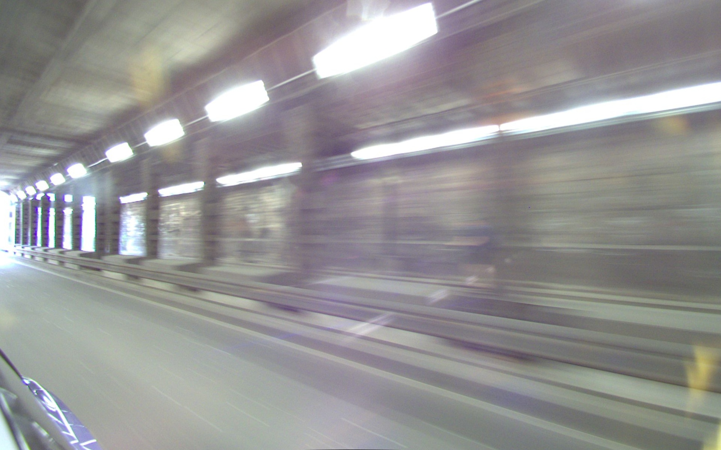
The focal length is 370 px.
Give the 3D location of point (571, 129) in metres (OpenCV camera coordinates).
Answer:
(5.22, -2.20, 9.02)

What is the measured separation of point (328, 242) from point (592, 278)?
8.84 metres

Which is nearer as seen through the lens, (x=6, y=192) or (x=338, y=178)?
(x=338, y=178)

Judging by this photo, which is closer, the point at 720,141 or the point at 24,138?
the point at 720,141

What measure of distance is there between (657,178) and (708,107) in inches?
60.1

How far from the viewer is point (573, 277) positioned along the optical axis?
9.03 metres

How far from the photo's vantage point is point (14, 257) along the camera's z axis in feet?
81.1

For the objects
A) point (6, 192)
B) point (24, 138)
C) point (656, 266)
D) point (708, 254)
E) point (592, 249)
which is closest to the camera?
point (708, 254)

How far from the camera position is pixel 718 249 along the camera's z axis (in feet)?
24.3

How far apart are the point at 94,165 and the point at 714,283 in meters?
18.7

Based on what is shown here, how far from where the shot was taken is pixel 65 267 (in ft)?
51.5

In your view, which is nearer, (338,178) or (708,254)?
(708,254)

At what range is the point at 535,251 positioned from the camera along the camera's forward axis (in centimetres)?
961

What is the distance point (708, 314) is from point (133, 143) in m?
14.9

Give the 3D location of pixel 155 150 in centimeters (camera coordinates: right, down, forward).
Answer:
(-567, -201, 1063)

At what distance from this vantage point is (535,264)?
9617 millimetres

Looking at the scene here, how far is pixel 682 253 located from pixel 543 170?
329 centimetres

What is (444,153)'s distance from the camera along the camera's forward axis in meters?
11.3

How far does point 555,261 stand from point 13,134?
661 inches

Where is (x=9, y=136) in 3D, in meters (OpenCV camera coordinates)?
(-11.44, -2.82, 12.43)

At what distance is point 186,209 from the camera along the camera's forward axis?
22990 mm

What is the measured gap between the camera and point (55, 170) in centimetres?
1798

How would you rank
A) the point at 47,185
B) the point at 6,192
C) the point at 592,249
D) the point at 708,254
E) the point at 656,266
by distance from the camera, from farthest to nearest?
1. the point at 6,192
2. the point at 47,185
3. the point at 592,249
4. the point at 656,266
5. the point at 708,254
